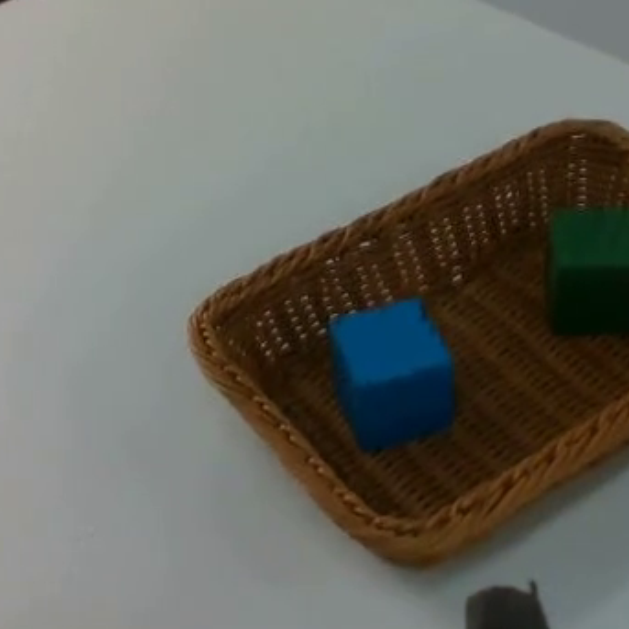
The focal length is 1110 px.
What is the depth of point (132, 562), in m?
0.540
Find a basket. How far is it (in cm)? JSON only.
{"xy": [551, 404], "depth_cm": 58.5}
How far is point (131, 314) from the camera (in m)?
0.662
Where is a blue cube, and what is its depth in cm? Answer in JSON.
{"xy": [391, 358], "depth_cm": 54.2}
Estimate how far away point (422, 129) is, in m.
0.783
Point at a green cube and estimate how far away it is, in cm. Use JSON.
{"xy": [598, 275], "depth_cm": 58.3}
